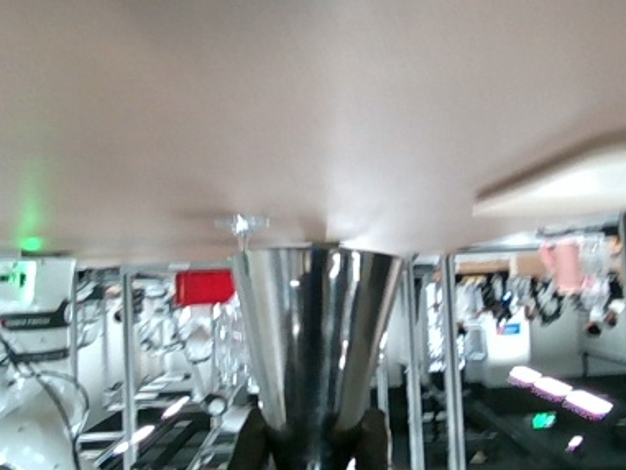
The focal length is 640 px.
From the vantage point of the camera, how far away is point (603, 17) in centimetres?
19.9

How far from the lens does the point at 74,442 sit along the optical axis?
4.156 feet

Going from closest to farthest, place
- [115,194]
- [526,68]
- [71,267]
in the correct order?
[526,68] → [115,194] → [71,267]

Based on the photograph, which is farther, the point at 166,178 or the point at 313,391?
the point at 166,178

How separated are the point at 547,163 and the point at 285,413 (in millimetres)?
380

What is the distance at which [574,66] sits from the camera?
0.25 m

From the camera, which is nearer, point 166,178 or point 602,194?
point 166,178

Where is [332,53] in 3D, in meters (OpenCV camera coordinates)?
(0.007, -0.065, 0.228)

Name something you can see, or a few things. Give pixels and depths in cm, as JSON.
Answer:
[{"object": "small metal cup", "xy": [316, 329], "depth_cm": 13.7}]

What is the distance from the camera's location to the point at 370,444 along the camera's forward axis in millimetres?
140

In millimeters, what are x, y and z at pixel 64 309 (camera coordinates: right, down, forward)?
(-495, 149, 1309)

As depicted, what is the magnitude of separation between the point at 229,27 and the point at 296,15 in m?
0.02

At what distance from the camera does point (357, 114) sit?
0.31m

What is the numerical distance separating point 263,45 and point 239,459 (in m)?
0.14

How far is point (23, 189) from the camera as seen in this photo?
1.641ft

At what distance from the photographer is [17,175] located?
1.434ft

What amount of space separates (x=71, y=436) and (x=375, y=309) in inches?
50.08

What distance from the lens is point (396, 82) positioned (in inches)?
10.33
